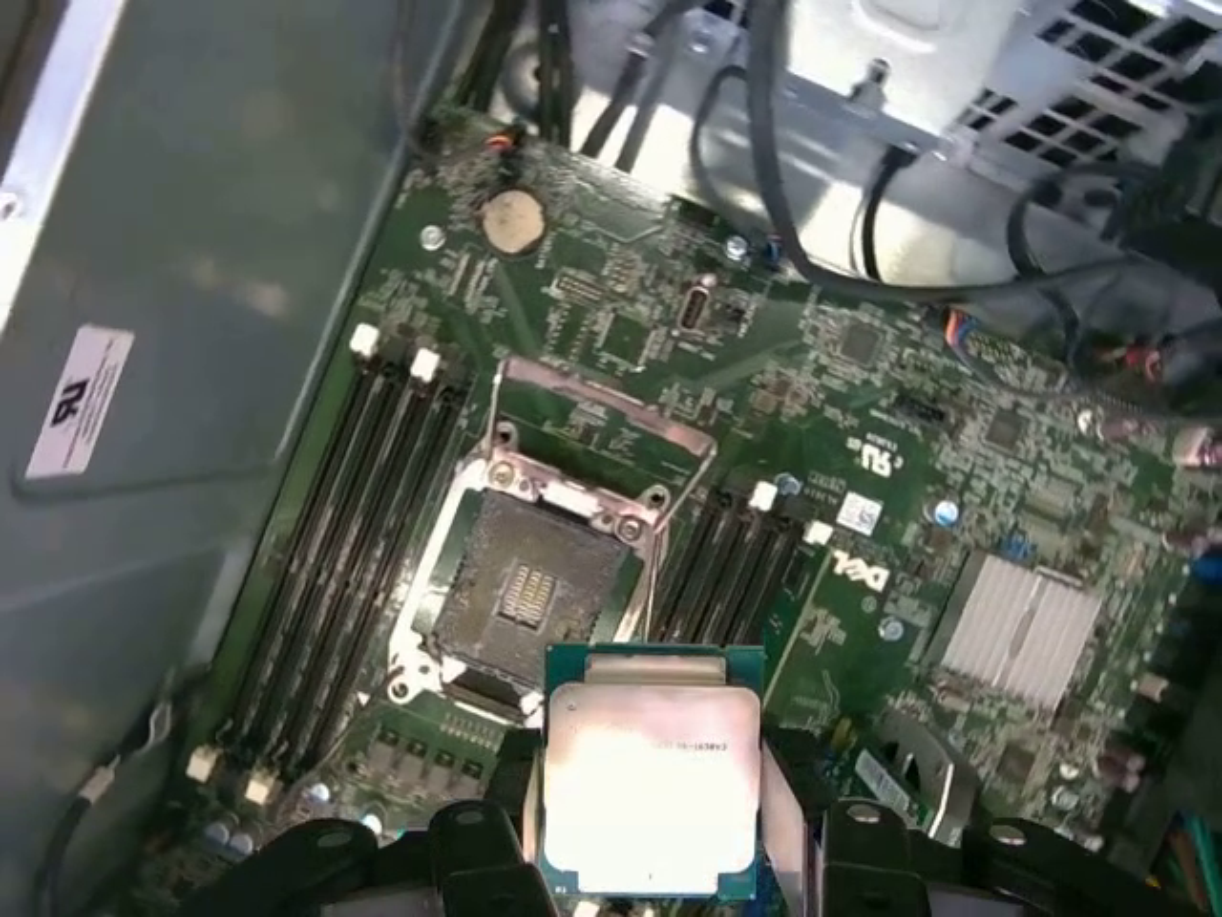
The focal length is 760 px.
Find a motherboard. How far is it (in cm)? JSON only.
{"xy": [592, 425], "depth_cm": 25.7}
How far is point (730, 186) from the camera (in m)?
0.267
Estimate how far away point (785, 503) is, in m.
0.242
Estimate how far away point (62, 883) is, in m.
0.212
